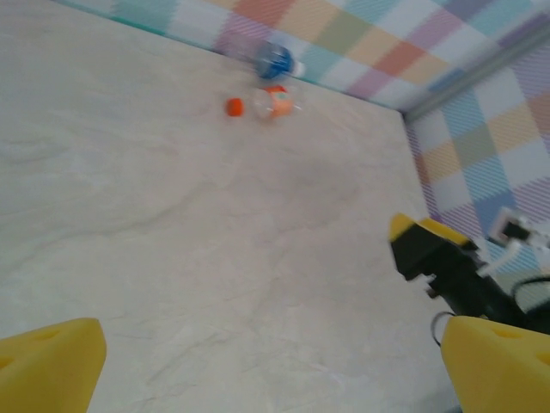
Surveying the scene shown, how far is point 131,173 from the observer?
18.53 inches

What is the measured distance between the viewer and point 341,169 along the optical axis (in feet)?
2.342

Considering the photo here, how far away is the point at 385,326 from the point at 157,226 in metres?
0.454

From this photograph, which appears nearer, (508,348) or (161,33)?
(508,348)

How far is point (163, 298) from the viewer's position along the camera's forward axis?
43.9 centimetres

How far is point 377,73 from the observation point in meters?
0.787

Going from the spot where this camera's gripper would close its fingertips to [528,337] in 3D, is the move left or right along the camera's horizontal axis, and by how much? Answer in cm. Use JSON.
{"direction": "right", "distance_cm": 5.7}

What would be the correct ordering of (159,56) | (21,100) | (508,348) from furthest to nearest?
1. (159,56)
2. (21,100)
3. (508,348)

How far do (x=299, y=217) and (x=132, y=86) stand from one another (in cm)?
34.6

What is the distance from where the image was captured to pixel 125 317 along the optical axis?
1.341 ft

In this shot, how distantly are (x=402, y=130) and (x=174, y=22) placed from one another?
0.624m

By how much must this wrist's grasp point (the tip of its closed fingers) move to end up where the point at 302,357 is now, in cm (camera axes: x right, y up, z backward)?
(5.0, -19.6, -42.6)

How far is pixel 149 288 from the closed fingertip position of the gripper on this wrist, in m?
0.381

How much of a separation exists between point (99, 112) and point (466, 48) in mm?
766

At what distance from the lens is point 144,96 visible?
521 millimetres

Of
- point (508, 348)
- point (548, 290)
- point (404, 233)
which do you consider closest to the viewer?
point (508, 348)

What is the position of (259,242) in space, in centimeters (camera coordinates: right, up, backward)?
(-1.8, -5.6, -54.6)

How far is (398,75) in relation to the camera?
80.5 centimetres

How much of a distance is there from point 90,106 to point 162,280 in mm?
264

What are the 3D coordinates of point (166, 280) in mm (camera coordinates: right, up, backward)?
(-138, -97, -449)

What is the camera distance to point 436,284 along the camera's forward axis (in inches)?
14.46

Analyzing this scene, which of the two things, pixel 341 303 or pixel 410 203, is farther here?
pixel 410 203

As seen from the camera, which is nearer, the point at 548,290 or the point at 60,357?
the point at 60,357

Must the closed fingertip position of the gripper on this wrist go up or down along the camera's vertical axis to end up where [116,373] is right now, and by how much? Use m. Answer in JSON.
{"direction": "down", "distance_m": 0.155}

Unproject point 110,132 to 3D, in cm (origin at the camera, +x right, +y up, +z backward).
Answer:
(-22.5, 10.6, -47.3)

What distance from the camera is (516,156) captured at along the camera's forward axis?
75.1 cm

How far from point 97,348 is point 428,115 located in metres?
1.019
